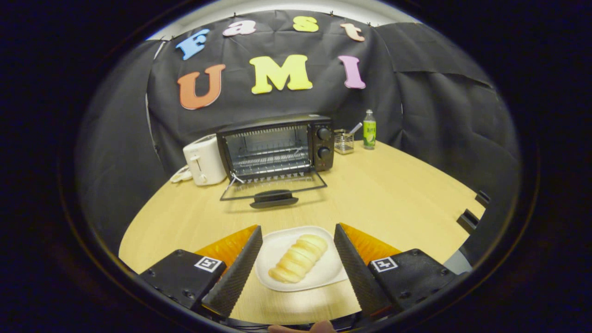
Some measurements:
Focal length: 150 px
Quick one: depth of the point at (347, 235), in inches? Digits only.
4.5
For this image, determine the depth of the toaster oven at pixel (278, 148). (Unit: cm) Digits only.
58.4
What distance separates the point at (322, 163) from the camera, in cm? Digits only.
43.5
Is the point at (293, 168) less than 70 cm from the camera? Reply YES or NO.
YES
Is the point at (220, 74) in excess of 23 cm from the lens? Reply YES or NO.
YES
